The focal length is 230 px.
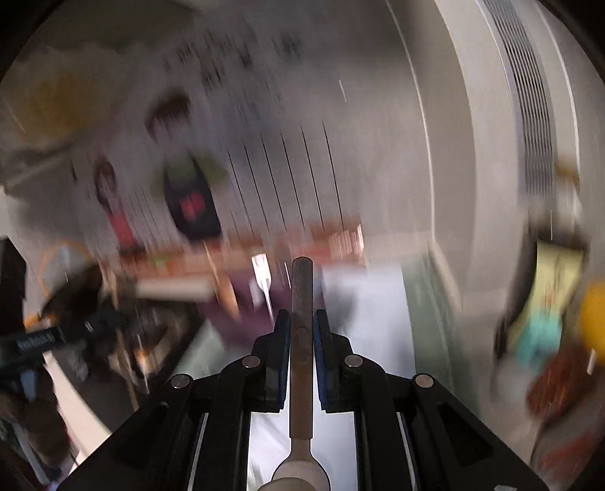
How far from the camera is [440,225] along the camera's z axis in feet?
1.209

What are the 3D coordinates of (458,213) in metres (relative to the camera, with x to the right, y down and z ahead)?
(0.217, -0.059, 0.265)

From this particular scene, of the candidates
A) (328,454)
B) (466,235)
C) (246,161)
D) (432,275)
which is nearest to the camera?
(328,454)

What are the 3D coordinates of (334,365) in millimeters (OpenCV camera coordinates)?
(12, 38, 76)

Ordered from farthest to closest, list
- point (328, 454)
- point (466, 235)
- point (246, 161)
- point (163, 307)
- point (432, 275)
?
point (163, 307), point (246, 161), point (432, 275), point (466, 235), point (328, 454)

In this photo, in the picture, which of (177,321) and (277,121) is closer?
(277,121)

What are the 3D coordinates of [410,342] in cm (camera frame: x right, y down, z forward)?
(16.1, 12.7, 30.2)

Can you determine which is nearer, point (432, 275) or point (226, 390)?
point (226, 390)

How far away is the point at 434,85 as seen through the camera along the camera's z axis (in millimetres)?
219

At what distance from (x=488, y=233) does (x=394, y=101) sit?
271 mm

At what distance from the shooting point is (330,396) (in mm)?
66

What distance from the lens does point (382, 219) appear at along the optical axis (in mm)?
437

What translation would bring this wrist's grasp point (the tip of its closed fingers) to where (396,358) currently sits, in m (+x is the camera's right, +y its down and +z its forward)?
(0.132, 0.107, 0.157)

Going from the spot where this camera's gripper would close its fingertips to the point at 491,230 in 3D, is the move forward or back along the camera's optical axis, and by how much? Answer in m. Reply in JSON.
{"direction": "forward", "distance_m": 0.076}

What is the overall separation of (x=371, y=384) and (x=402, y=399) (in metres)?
0.013

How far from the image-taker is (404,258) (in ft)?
1.488

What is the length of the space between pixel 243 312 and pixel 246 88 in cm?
40.5

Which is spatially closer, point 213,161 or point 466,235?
point 466,235

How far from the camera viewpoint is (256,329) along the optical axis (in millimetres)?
309

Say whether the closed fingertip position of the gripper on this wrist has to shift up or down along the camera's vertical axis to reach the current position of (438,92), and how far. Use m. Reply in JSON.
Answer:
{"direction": "up", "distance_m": 0.261}

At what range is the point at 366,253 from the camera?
1.554 feet

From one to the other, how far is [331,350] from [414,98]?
42.3cm

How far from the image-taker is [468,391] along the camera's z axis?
186 mm

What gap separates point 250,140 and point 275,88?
0.384 ft

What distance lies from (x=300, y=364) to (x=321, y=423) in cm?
21.1

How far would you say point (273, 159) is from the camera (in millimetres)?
427

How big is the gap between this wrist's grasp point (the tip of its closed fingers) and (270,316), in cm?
16.0
